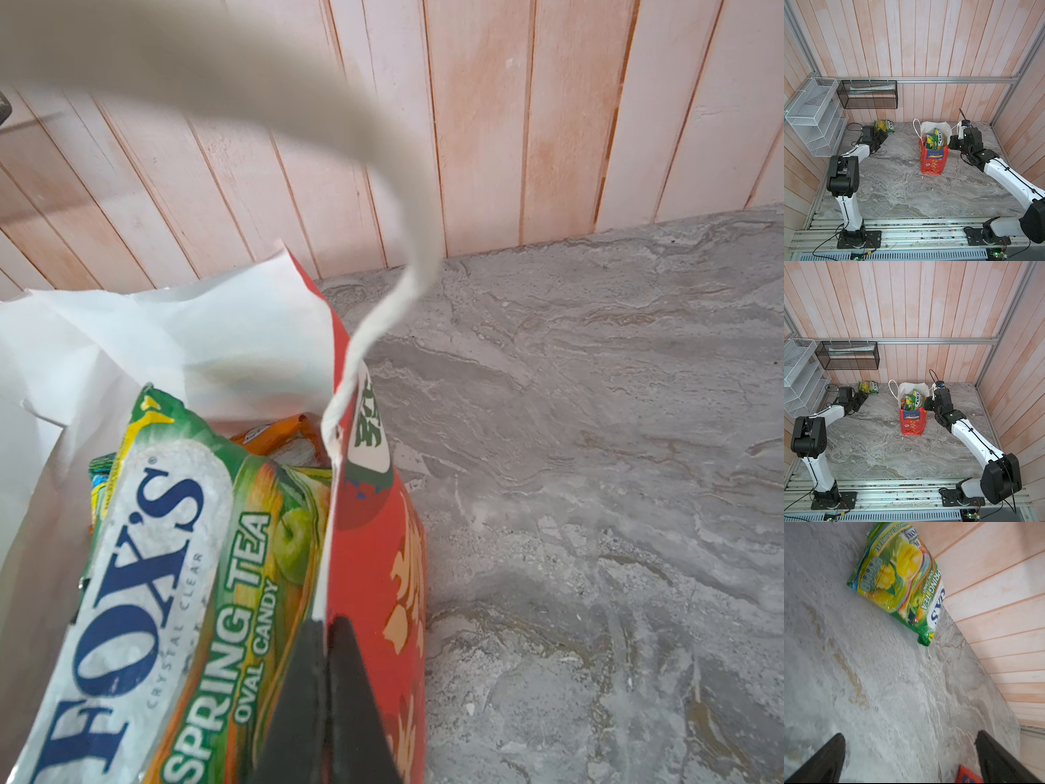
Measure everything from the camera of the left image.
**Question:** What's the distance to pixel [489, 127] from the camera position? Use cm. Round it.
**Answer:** 39 centimetres

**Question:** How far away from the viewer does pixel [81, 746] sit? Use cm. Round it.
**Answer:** 10 centimetres

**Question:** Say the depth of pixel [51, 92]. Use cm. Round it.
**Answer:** 35 centimetres

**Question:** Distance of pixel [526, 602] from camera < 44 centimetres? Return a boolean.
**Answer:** True

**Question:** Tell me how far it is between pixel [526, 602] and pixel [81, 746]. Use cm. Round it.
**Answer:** 27 centimetres

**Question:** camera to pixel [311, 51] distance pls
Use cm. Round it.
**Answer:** 34 centimetres

